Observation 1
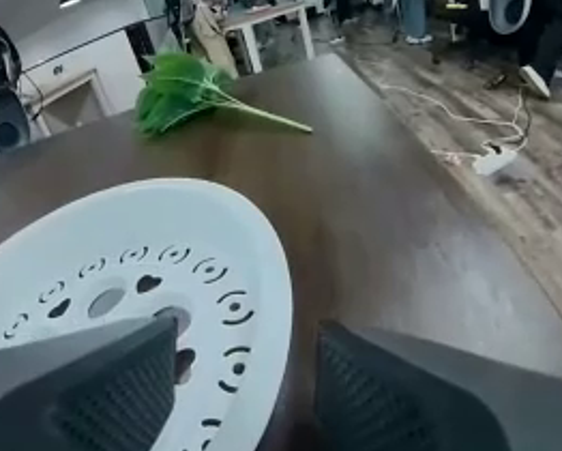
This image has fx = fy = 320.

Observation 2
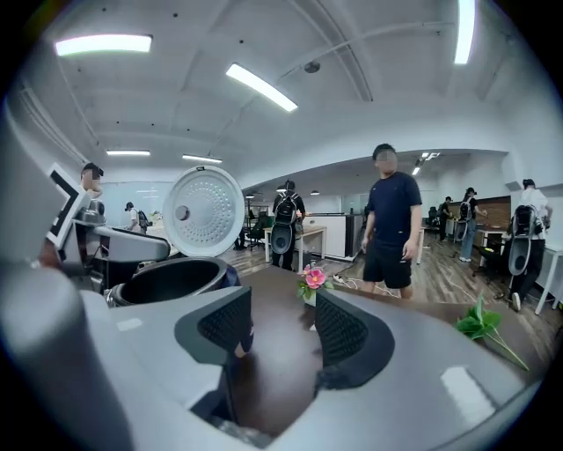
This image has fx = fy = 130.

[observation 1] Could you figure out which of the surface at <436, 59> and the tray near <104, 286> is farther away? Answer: The surface at <436, 59>
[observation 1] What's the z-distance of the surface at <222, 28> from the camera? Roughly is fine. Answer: 238 cm
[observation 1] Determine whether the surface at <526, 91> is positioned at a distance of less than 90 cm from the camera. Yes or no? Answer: No
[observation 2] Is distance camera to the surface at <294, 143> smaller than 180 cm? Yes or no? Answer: No
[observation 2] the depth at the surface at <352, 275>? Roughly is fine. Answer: 200 cm
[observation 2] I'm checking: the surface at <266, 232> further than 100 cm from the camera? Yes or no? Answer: Yes
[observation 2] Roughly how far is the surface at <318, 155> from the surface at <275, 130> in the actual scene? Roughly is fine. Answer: 172 cm
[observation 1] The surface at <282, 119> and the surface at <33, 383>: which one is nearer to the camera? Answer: The surface at <33, 383>
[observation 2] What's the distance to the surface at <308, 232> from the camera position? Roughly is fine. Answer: 239 cm
